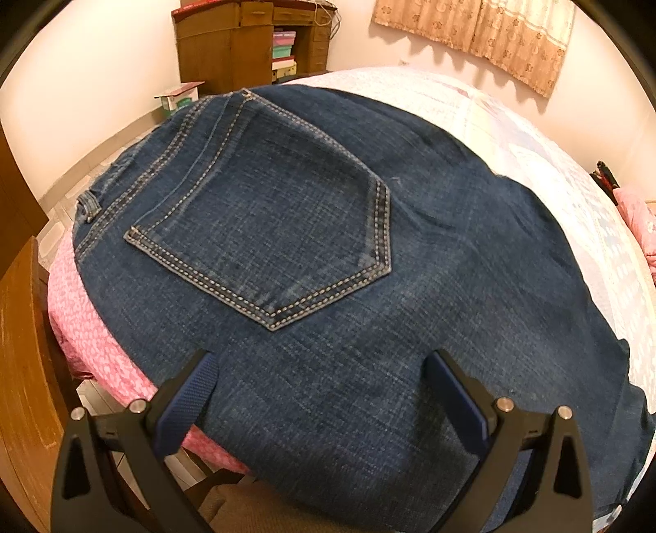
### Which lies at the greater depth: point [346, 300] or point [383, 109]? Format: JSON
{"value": "point [383, 109]"}

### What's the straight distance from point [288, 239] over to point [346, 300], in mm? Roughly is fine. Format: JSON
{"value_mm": 46}

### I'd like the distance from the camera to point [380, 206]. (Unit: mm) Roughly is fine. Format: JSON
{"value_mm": 145}

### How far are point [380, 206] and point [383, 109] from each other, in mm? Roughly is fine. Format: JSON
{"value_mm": 92}

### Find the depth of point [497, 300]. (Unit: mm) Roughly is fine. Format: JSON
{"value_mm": 130}

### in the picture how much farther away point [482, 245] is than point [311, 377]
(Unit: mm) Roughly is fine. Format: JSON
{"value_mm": 34}

